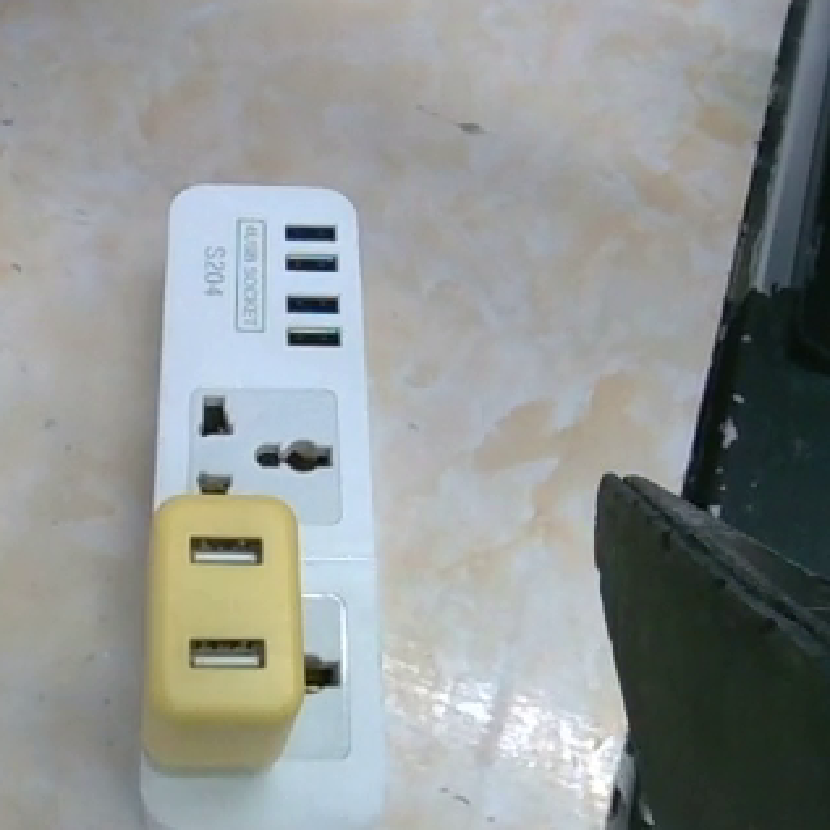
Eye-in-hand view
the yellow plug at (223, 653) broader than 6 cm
Nope

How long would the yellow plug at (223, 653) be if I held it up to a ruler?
4.8 cm

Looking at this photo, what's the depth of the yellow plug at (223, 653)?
18.7 cm

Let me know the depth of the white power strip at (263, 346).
26.9 cm

